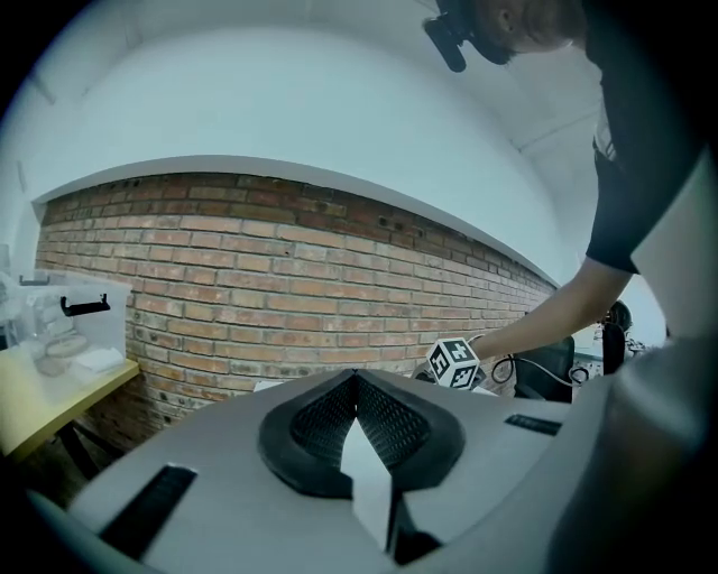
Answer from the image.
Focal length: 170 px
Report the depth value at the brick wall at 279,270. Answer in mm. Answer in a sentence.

The brick wall at 279,270 lies at roughly 517 mm from the camera.

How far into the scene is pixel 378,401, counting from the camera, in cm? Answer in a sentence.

Pixel 378,401 appears at a camera distance of 8.0 cm.

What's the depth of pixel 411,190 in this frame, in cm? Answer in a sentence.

In this image, the depth of pixel 411,190 is roughly 52.9 cm.

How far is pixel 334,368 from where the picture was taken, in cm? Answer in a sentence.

In camera coordinates, pixel 334,368 has a depth of 57.4 cm.

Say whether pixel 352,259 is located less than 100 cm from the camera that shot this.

yep

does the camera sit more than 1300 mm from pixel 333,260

nope

